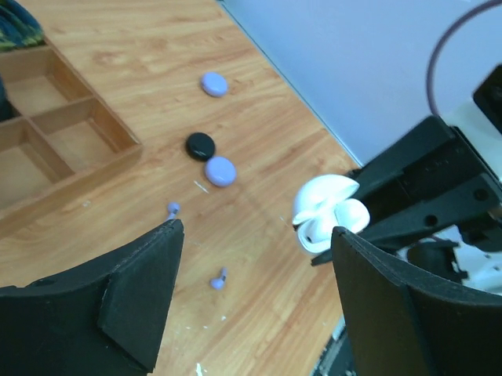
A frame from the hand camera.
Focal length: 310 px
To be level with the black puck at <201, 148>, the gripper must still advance 26.6 centimetres.
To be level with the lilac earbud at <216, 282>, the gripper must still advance 7.9 centimetres.
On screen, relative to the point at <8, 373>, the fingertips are higher.
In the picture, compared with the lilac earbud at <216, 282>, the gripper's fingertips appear higher.
